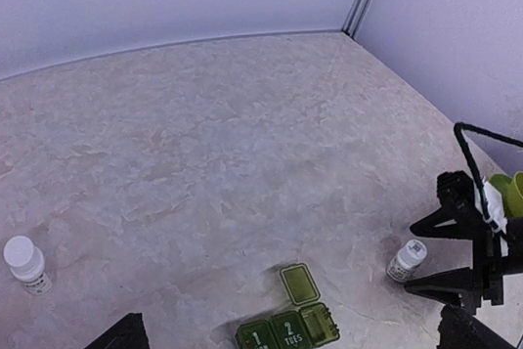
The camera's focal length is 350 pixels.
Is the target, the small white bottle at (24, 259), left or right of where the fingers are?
left
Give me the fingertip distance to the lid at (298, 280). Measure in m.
0.230
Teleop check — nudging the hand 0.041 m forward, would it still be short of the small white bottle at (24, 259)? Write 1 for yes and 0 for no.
1
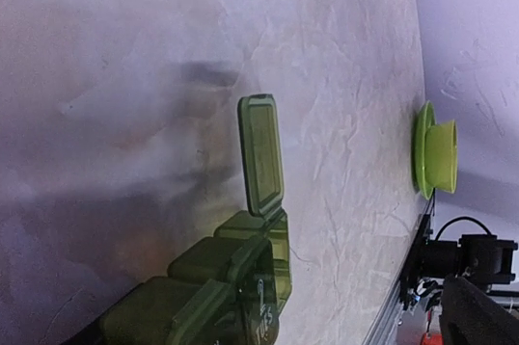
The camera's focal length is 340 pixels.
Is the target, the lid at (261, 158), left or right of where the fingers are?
left
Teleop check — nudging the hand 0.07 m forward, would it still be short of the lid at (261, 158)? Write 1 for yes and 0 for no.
0
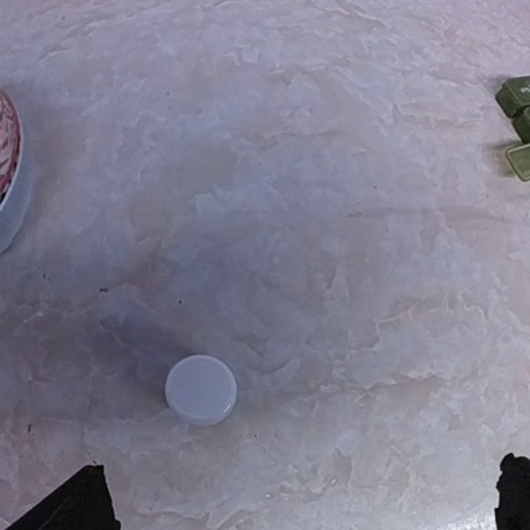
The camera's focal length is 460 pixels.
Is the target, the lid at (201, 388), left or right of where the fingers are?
left
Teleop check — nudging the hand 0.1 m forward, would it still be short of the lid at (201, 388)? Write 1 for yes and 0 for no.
0
